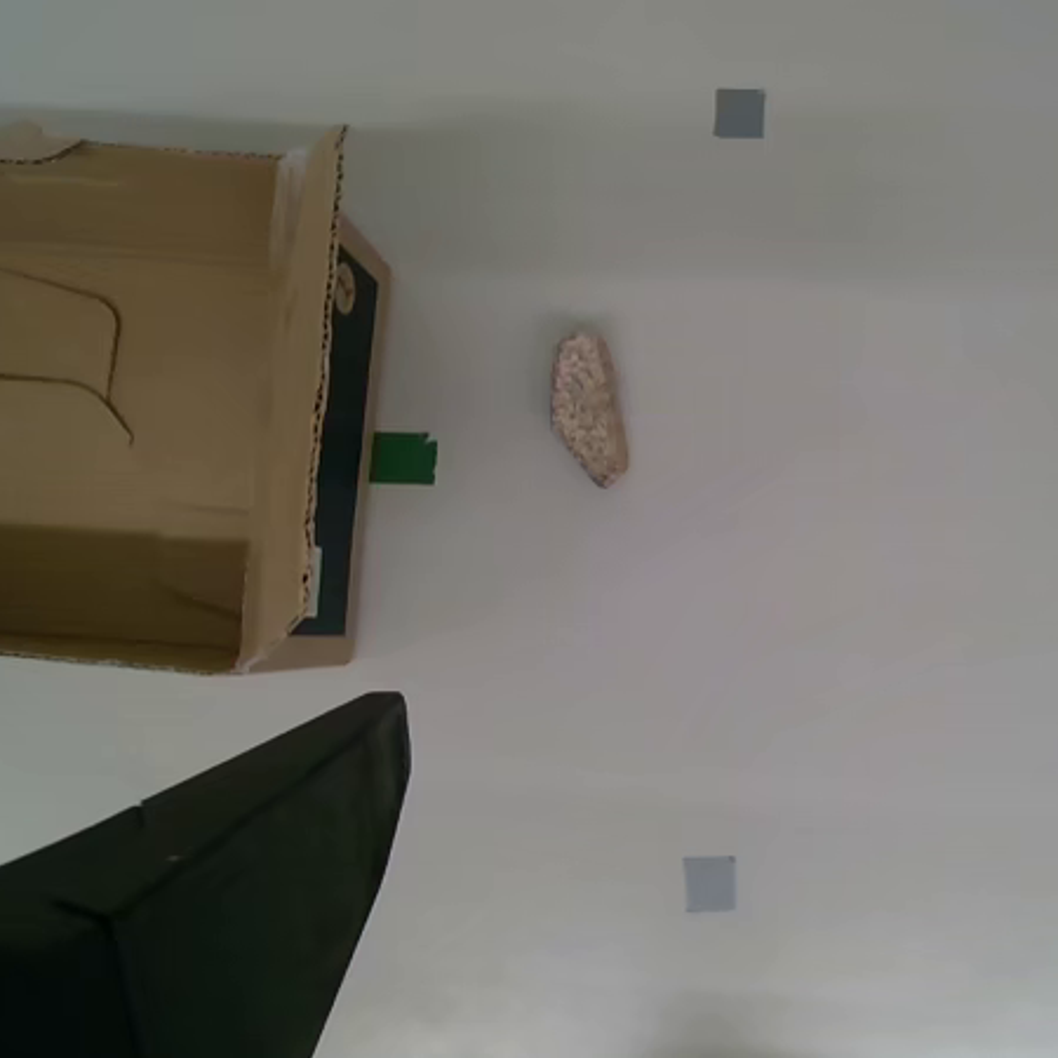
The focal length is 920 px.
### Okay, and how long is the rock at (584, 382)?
6.8 centimetres

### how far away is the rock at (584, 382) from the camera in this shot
40.7 centimetres

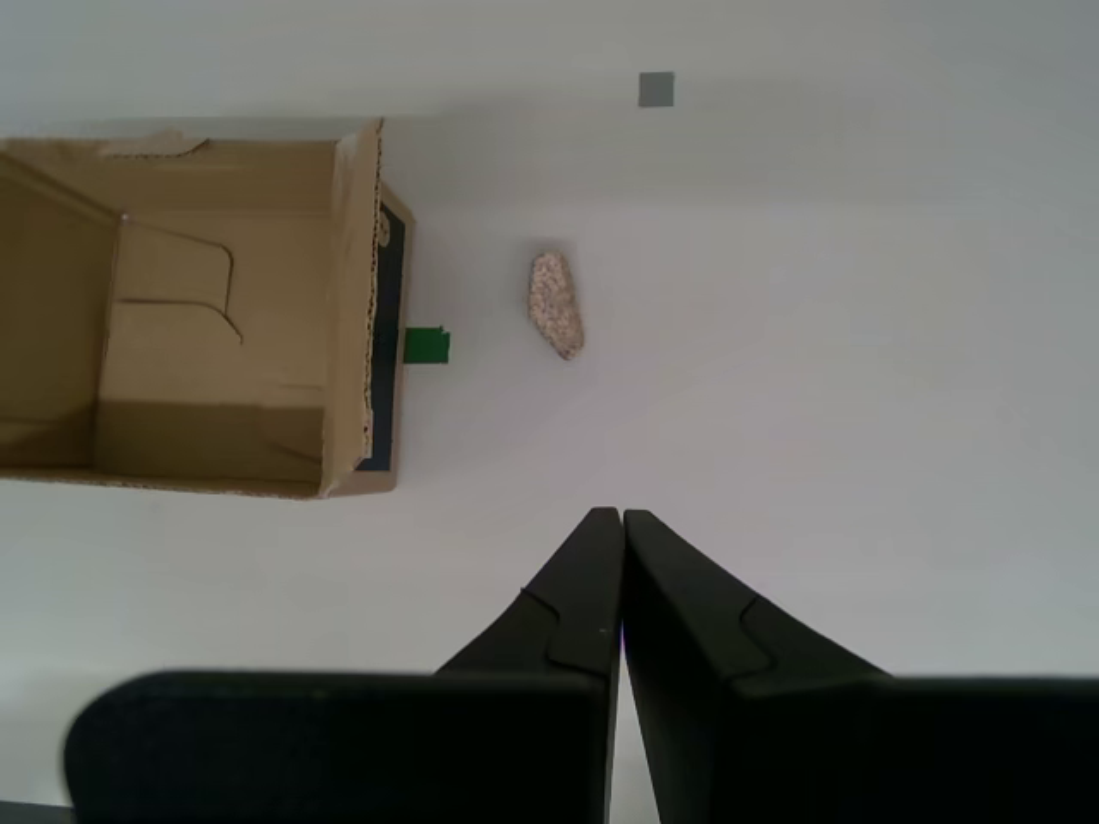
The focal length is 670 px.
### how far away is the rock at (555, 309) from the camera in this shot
42.1 centimetres

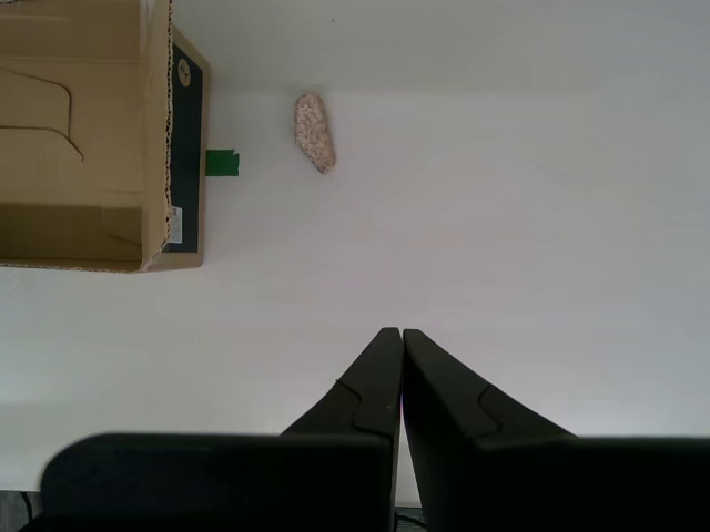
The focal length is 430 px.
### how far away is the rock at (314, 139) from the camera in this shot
38.2 centimetres

